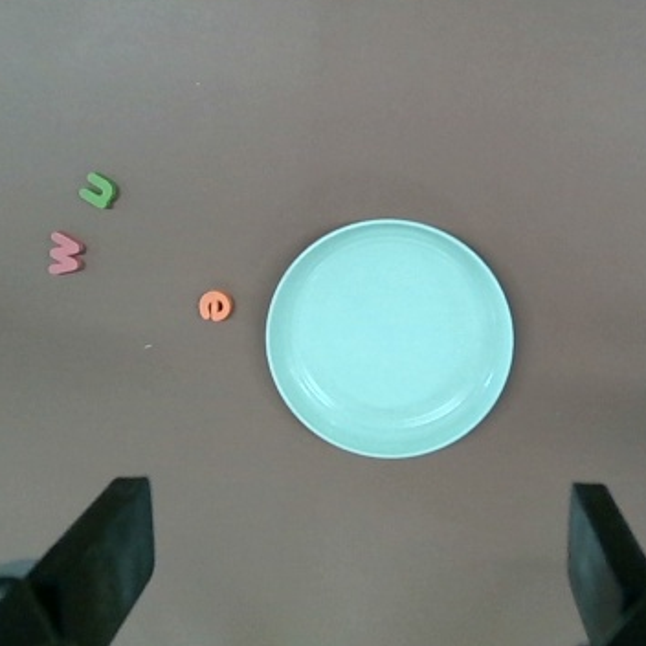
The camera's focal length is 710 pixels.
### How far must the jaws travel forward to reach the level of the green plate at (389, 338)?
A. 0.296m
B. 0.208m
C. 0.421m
C

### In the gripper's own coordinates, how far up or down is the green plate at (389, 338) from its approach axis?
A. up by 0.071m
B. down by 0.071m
B

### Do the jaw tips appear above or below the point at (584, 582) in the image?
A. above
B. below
A

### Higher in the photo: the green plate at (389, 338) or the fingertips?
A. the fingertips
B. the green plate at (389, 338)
B

